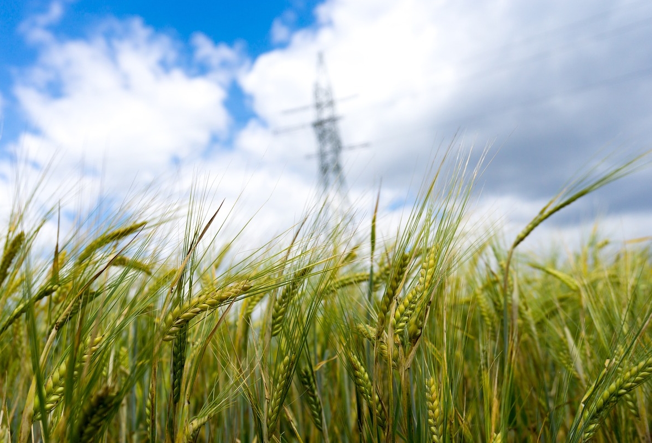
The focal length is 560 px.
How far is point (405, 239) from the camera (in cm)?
49.5
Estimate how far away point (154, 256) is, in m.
0.50
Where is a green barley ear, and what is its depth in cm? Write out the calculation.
Pixel: (414, 293)
Opposite edges: (394, 334), (436, 248)
Apparent size = √((436 - 394)² + (334 - 248)²) = 96 px
True size ≈ 7.5 cm
Depth = focal length · true size / apparent size = 560 · 7.5 / 96 = 43.8 cm
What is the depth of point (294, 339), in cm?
48.0
